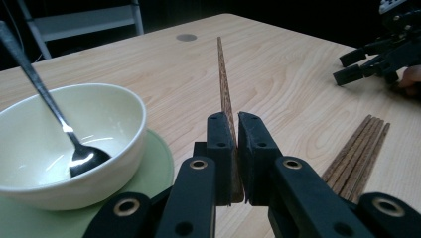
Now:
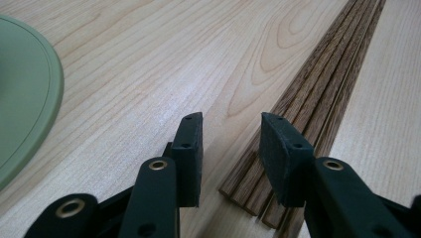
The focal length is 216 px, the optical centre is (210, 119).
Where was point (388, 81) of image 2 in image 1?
[392, 190]
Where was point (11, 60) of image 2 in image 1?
[149, 154]
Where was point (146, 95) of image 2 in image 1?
hidden
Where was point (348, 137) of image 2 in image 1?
hidden
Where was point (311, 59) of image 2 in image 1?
[330, 168]
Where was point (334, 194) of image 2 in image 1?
on the gripper
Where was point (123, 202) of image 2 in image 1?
on the gripper
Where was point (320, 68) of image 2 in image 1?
[337, 176]
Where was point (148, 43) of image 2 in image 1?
hidden
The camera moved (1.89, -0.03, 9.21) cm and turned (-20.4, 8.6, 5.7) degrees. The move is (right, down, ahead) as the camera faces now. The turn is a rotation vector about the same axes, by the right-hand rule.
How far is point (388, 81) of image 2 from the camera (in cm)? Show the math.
In image 1: (392, 190)
Lens distortion: small
Corrected for the turn = (392, 190) rotated by (20.4, -8.6, -5.7) degrees = (339, 93)
Parallax in x = 339 - 388 = -49 px
Pixels from centre = 339 - 210 = 129 px
Depth = (focal length * move right - pixels from centre * move ahead) / parallax = (216 * 1.89 - 129 * 9.21) / (-49) = (408.24 - 1188.09) / (-49) = -779.85 / (-49) = 15.9 cm
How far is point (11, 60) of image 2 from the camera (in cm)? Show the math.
In image 1: (149, 154)
Lens distortion: small
Corrected for the turn = (149, 154) rotated by (20.4, -8.6, -5.7) degrees = (112, 84)
Parallax in x = 112 - 11 = 101 px
Pixels from centre = 112 - 210 = -98 px
Depth = (focal length * move right - pixels from centre * move ahead) / parallax = (216 * 1.89 - (-98) * 9.21) / 101 = (408.24 - (-902.58)) / 101 = 1310.82 / 101 = 13.0 cm
